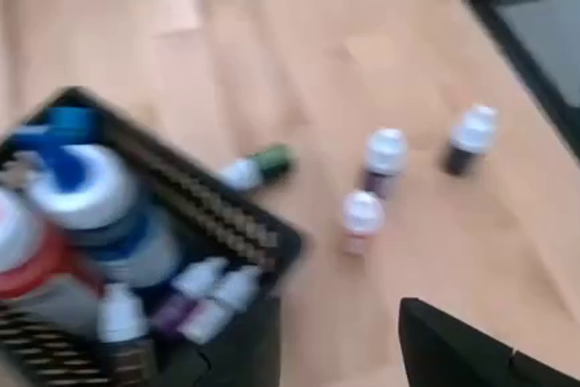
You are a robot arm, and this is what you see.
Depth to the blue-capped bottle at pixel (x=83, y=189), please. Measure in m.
0.149 metres
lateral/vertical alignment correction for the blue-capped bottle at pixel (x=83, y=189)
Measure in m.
left 0.086 metres and up 0.022 metres
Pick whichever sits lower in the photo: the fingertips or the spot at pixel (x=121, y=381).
the spot at pixel (x=121, y=381)
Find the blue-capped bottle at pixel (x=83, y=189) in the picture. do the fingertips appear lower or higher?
lower
